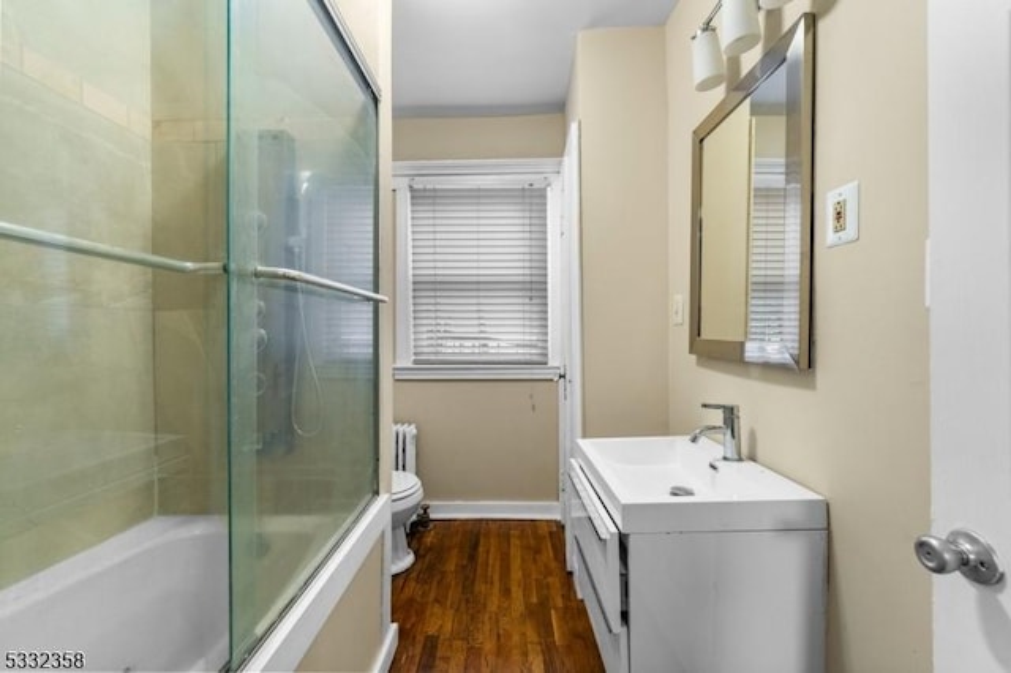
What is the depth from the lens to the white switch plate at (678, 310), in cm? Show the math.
Edge pixels: (678, 294), (677, 326)
Actual size parallel to the image plane ≈ 13.4 cm
Size in the image = √((678 − 677)² + (326 − 294)²) = 32 px
Focal length ≈ 460 px
Depth = focal length × actual size ÷ size in the image = 460 × 13.4 ÷ 32 = 192.6 cm
